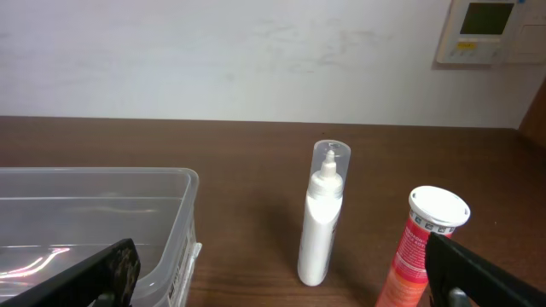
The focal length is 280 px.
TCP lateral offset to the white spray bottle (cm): right 4.3
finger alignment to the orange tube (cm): right 4.9 and up 0.7
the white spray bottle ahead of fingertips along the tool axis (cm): 11.4
